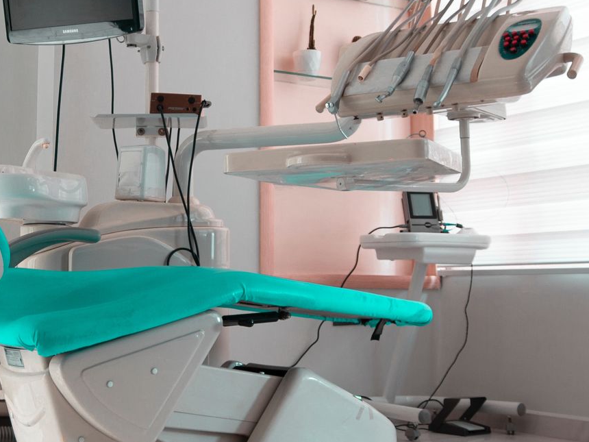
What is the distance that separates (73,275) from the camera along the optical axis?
227 centimetres

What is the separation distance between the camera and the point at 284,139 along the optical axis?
278 centimetres

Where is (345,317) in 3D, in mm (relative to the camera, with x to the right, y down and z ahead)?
(121, 237, 2338)

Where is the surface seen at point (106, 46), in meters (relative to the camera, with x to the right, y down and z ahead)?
(-0.75, -0.70, 3.65)

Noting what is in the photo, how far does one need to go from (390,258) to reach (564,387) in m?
0.85

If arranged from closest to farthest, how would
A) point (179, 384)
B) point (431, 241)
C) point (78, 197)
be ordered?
point (179, 384) → point (78, 197) → point (431, 241)

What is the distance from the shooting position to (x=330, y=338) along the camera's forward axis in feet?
13.8

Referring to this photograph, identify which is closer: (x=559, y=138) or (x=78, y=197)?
(x=78, y=197)

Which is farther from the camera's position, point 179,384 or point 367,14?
point 367,14

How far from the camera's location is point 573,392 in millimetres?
3826

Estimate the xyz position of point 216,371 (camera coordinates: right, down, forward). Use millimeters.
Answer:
(-195, 371, 2294)

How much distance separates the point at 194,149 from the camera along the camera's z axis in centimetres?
279

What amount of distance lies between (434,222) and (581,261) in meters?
0.58

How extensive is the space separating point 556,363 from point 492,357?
0.33 metres

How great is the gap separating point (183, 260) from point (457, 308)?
2003 millimetres

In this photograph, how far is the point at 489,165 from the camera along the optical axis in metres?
4.31

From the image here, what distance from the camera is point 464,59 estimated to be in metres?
2.21

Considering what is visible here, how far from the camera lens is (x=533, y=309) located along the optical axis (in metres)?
4.01

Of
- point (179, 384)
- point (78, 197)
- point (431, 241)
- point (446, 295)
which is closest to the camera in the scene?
point (179, 384)

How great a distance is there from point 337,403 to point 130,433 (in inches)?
26.0

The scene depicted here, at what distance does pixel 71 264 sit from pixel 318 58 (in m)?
1.96

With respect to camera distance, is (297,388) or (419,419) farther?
(419,419)

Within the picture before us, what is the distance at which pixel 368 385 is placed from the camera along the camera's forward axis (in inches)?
169
